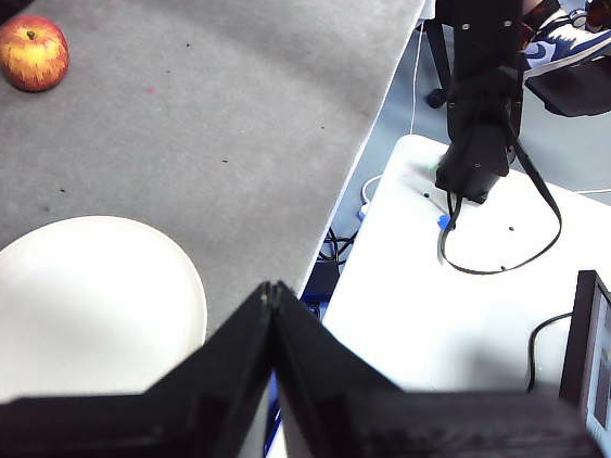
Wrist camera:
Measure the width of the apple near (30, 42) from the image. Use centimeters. About 7.0 centimeters across.
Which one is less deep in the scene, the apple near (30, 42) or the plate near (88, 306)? The plate is closer to the camera.
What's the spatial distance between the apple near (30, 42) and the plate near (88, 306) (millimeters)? Roughly 281 millimeters in a straight line.
